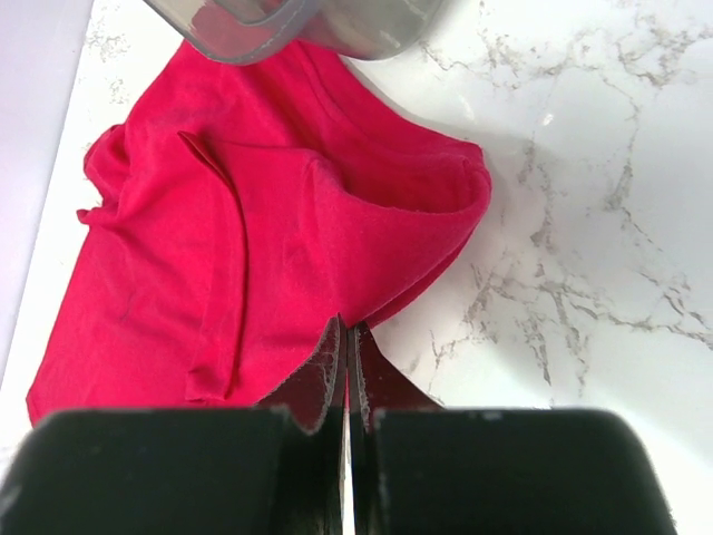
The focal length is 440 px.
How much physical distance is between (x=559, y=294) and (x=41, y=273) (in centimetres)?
62.0

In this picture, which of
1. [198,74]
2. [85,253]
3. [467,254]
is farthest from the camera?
[85,253]

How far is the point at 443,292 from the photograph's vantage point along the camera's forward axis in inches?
7.45

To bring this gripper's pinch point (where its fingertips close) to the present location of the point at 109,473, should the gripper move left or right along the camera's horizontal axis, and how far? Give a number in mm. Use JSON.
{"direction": "left", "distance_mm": 16}

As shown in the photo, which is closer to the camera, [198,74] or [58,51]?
[198,74]

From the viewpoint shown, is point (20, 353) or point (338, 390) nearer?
point (338, 390)

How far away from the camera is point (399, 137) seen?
198 mm

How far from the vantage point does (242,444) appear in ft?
0.107

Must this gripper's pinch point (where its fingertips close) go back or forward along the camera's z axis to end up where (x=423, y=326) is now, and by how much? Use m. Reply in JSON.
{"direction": "forward", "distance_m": 0.047}

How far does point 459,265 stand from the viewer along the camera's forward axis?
7.27 inches

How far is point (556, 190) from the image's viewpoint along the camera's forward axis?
0.159 m

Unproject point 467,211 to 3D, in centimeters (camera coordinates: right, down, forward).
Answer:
(4.2, -2.1, 16.3)

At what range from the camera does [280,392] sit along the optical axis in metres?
0.086

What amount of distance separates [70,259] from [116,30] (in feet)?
0.810

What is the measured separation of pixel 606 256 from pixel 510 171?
0.156 ft

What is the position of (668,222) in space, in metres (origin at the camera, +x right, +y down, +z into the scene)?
(0.101, -0.015, 0.138)

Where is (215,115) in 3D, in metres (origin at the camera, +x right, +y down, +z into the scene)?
(-0.088, -0.097, 0.275)

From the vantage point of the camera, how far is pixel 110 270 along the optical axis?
0.378 meters

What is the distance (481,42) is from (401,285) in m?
0.105

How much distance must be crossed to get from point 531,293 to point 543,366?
0.027 m

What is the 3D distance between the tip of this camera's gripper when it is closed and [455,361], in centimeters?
6.2

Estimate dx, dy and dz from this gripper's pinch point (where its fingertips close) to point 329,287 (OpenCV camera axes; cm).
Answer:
(-1.0, -1.2, 5.9)

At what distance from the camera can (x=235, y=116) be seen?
0.265 m

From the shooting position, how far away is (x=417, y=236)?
164 mm

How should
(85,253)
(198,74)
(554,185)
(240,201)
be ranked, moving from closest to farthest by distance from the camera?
(554,185)
(240,201)
(198,74)
(85,253)

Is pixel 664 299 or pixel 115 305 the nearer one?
pixel 664 299

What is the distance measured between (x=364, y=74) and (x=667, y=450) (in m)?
0.198
